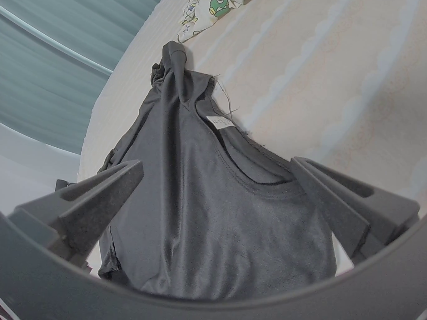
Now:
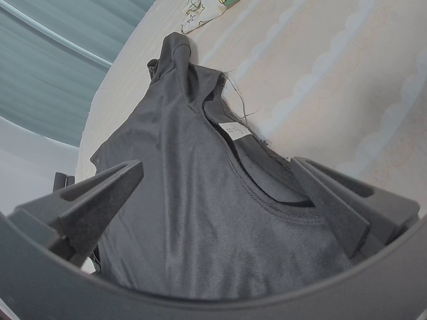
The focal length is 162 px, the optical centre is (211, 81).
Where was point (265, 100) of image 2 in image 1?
[246, 98]
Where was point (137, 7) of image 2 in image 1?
[135, 15]
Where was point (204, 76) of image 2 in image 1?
[197, 80]
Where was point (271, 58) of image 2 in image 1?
[253, 62]
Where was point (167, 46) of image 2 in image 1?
[165, 54]
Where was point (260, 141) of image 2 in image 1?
[241, 132]
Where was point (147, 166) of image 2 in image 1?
[146, 164]
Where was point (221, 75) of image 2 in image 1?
[211, 78]
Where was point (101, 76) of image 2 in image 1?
[101, 83]
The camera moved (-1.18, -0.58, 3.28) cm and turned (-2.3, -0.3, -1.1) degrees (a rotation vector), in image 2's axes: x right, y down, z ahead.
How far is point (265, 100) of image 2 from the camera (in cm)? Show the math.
In image 1: (246, 98)
Lens distortion: small
Corrected for the turn = (246, 98) rotated by (2.3, 0.3, 1.1) degrees = (246, 92)
Shift in x = 246 - 265 = -19 px
Pixels from centre = 246 - 211 = 35 px
Depth = (focal length * move right - pixels from centre * move ahead) / shift = (162 * (-1.18) - 35 * 3.28) / (-19) = (-191.16 - 114.8) / (-19) = -305.96 / (-19) = 16.1 cm
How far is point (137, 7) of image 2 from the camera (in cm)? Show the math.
In image 1: (135, 15)
Lens distortion: too large to triangulate
Estimated depth: about 130.8 cm
